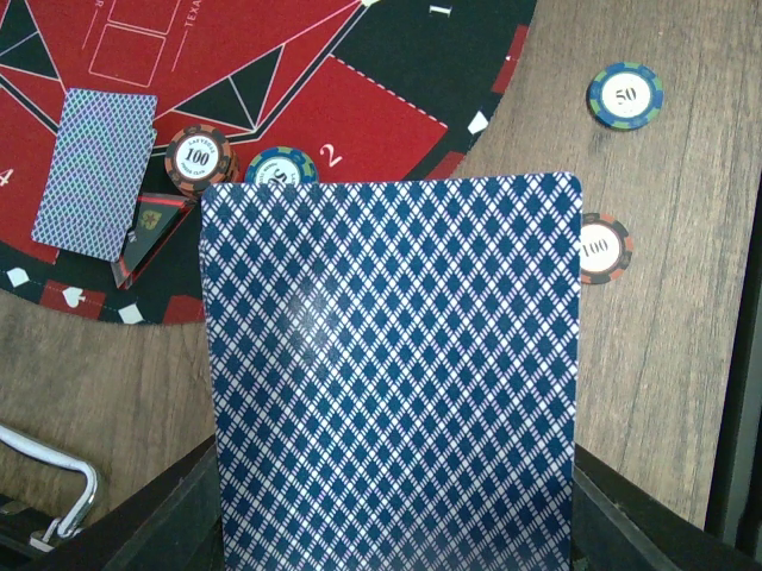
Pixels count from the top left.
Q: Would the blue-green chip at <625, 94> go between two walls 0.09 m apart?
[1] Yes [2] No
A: 1
